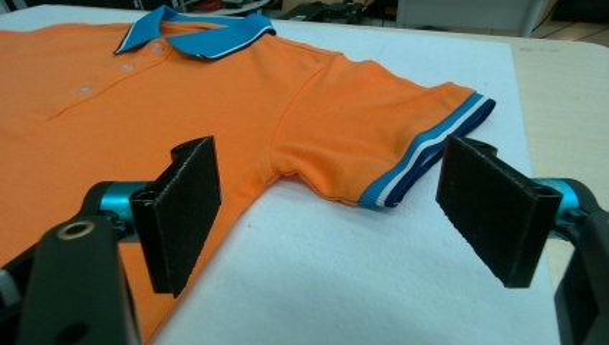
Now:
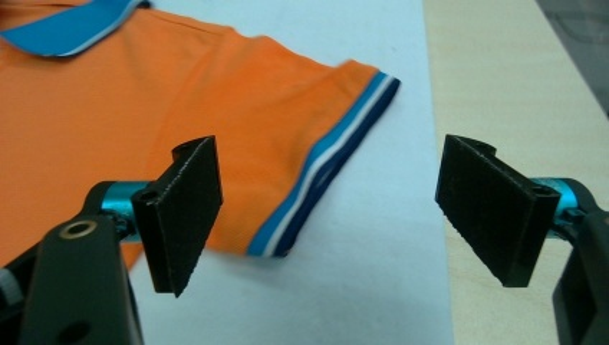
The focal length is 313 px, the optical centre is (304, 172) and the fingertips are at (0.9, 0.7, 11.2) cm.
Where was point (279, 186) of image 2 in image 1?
[387, 159]
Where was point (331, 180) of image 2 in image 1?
[433, 161]
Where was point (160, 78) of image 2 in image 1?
[283, 78]
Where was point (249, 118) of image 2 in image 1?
[357, 114]
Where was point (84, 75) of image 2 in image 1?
[221, 72]
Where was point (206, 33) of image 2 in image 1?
[320, 55]
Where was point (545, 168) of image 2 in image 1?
out of view
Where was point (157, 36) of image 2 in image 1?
[280, 53]
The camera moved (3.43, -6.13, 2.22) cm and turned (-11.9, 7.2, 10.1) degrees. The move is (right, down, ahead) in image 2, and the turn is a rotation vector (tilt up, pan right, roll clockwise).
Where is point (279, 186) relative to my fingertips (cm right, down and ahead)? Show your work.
Match in image 1: (387, 159)
Lens distortion: small
With the camera's turn undone = (387, 159) rotated by (11.9, -7.2, -10.1) degrees = (339, 82)
Disparity in y = 82 - 186 = -104 px
Pixels from centre = 82 - 172 = -90 px
Depth = (focal length * move down - pixels from centre * move ahead) / disparity = (313 * (-6.13) - (-90) * 2.22) / (-104) = (-1918.69 - (-199.8)) / (-104) = -1718.89 / (-104) = 16.5 cm
Right of the camera = (x - centre x) * depth / focal length = (279 - 304) * 16.5 / 313 = -1.3 cm
Down from the camera = (y - centre y) * depth / focal length = (186 - 172) * 16.5 / 313 = 0.7 cm
From the fingertips = (right, down, depth) - fingertips = (-1.3, 0.7, 16.5) - (0.9, 0.7, 11.2) = (-2.2, 0.0, 5.3) cm
Between the fingers? no
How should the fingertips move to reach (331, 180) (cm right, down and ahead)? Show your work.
Match in image 1: (433, 161)
Lens distortion: small
With the camera's turn undone = (433, 161) rotated by (11.9, -7.2, -10.1) degrees = (383, 77)
Disparity in y = 77 - 180 = -103 px
Pixels from centre = 77 - 172 = -95 px
Depth = (focal length * move down - pixels from centre * move ahead) / disparity = (313 * (-6.13) - (-95) * 2.22) / (-103) = (-1918.69 - (-210.9)) / (-103) = -1707.79 / (-103) = 16.6 cm
Right of the camera = (x - centre x) * depth / focal length = (331 - 304) * 16.6 / 313 = 1.4 cm
Down from the camera = (y - centre y) * depth / focal length = (180 - 172) * 16.6 / 313 = 0.4 cm
From the fingertips = (right, down, depth) - fingertips = (1.4, 0.4, 16.6) - (0.9, 0.7, 11.2) = (0.5, -0.3, 5.4) cm
Between the fingers? no
